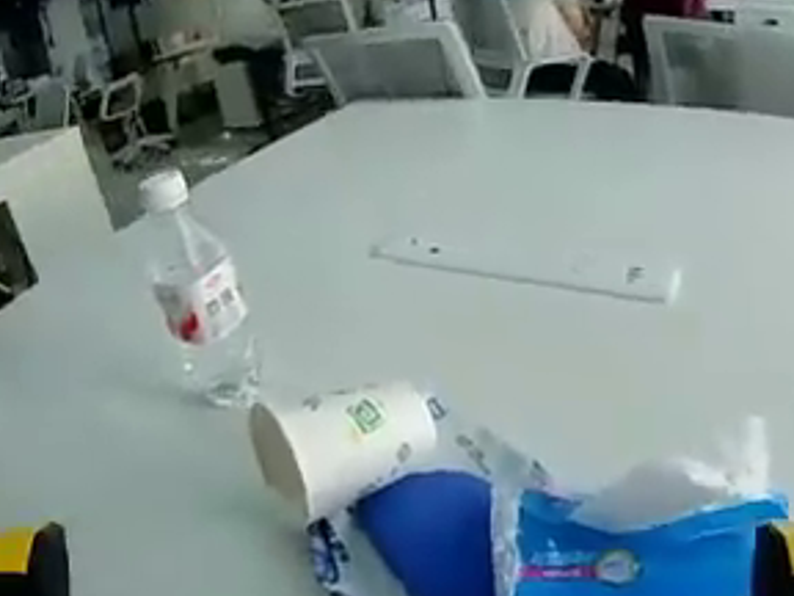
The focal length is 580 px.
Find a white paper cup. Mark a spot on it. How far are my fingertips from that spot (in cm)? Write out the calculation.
Where the fingertips would meet: at (445, 511), depth ≈ 12.8 cm
White paper cup: at (332, 448), depth ≈ 27.4 cm
Ahead = object depth - fingertip depth = 27.4 - 12.8 = 14.6 cm
Right of the fingertips ≈ -4.3 cm
Down from the fingertips ≈ 3.0 cm
Distance = √(ahead² + right² + down²) = √(14.6² + (-4.3)² + 3.0²) = 15.5 cm
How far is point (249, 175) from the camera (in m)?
0.923
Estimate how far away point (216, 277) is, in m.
0.387
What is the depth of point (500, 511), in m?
0.232
